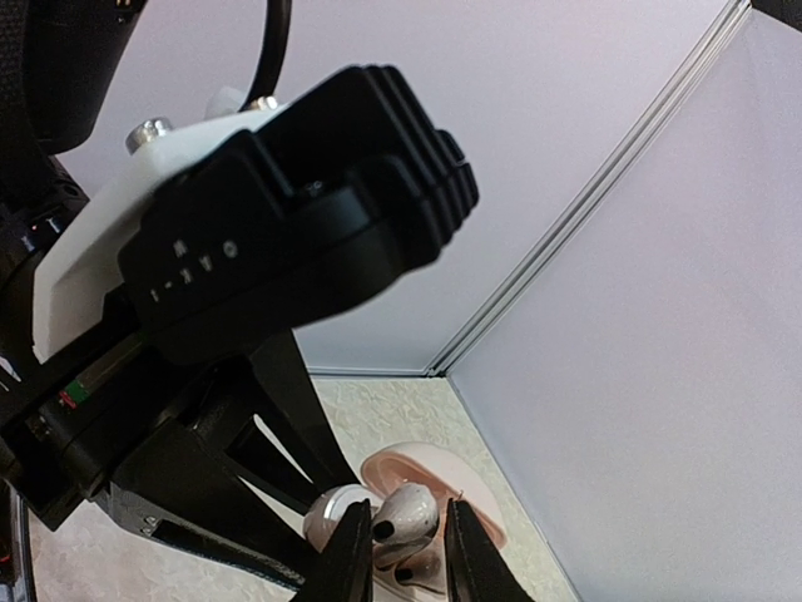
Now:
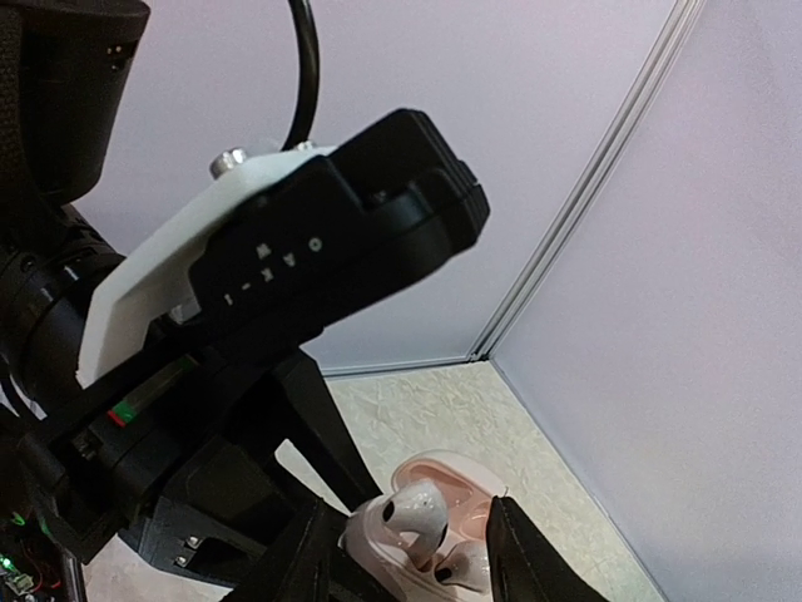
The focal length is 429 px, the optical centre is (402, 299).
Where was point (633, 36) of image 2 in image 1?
[639, 88]
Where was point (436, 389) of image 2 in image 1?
[394, 399]
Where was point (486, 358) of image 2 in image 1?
[444, 374]
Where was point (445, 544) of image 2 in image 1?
moved
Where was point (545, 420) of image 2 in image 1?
[495, 443]
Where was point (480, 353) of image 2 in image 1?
[438, 369]
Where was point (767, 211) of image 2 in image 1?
[738, 273]
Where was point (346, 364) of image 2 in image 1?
[308, 363]
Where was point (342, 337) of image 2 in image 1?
[309, 336]
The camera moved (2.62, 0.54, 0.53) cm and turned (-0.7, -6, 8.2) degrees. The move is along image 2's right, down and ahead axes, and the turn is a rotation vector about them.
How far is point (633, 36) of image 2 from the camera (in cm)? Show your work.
In image 1: (639, 88)
Lens distortion: too large to triangulate
Depth by eye ≈ 49.6 cm
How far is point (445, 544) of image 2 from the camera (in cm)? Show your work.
In image 1: it moved, so can't triangulate
Depth by eye ≈ 10.0 cm
